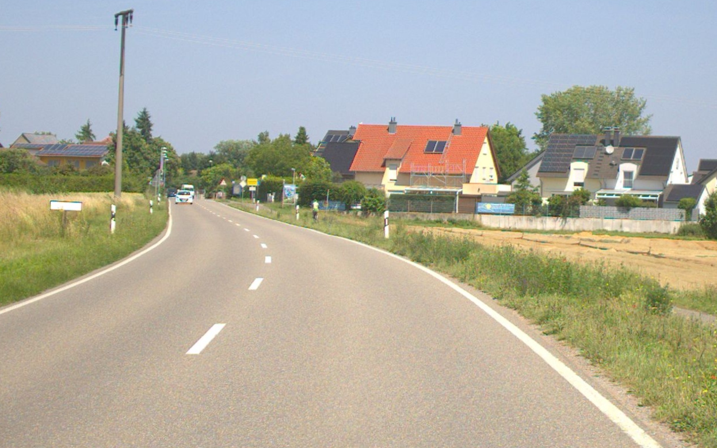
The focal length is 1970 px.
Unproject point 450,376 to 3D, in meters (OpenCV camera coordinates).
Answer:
(0.76, 1.24, 16.14)

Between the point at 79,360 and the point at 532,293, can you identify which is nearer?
the point at 79,360

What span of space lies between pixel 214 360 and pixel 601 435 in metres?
6.16

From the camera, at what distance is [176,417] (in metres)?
13.4

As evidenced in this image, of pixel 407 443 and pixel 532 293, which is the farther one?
pixel 532 293

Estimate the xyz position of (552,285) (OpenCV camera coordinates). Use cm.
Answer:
(255, 81, 2600)

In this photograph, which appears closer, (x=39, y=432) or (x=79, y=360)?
(x=39, y=432)

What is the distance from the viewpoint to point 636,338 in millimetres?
18748

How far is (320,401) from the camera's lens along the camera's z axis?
1435 cm

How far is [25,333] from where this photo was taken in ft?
68.7

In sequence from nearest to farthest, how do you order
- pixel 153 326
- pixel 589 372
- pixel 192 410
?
pixel 192 410 → pixel 589 372 → pixel 153 326

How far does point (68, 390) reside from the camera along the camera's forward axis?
49.9 ft

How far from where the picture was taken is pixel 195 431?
12502 millimetres

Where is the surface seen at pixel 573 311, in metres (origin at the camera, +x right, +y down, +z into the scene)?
(2.42, 0.98, 22.19)

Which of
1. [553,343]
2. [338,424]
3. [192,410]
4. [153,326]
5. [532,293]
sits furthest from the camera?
[532,293]

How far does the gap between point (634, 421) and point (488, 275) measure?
20363mm

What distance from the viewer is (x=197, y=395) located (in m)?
14.8

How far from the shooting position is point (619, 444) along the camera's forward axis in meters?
11.8

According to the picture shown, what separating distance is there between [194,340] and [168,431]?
7521mm

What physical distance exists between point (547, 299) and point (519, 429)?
12.5 metres

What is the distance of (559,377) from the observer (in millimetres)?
15970

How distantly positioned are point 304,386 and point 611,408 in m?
2.71

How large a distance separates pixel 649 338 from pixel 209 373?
4.82 m
